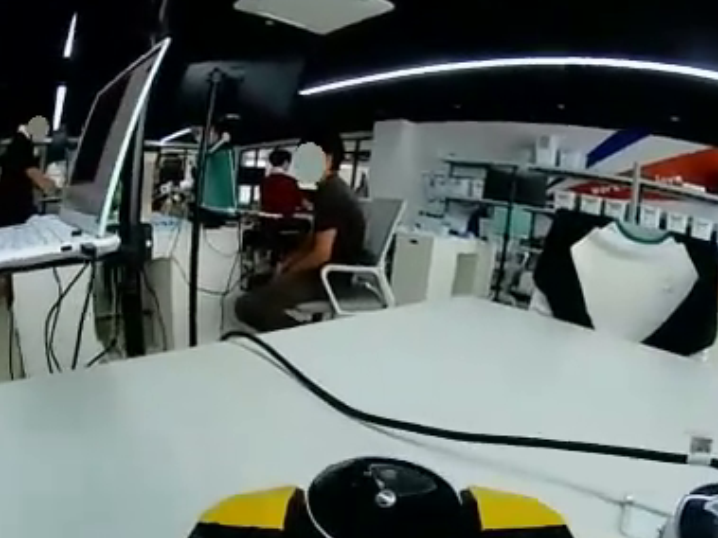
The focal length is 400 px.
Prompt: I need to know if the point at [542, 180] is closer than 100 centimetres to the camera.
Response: no

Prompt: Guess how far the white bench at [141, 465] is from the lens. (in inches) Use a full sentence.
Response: The camera is separated from the white bench at [141, 465] by 8.7 inches.

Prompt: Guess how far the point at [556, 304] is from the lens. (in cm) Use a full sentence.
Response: Seen from the camera, the point at [556, 304] lies at a depth of 85.6 centimetres.

